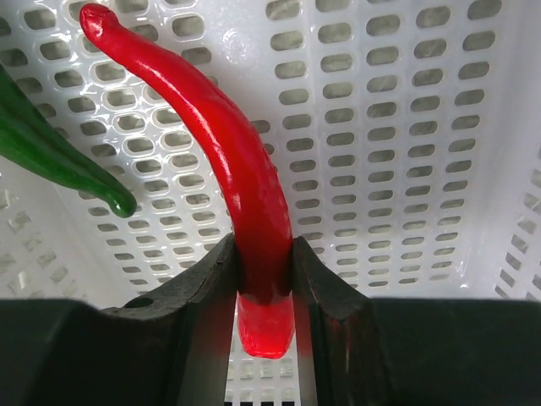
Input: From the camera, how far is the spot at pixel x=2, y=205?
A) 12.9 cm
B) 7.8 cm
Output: A
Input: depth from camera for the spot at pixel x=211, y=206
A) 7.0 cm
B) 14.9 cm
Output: B
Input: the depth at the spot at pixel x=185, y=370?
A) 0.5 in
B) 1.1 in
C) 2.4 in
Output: C
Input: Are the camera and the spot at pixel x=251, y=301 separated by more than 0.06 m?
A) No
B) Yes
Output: B
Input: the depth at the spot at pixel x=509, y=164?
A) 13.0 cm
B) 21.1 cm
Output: A
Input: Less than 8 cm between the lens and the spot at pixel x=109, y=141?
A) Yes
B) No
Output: B
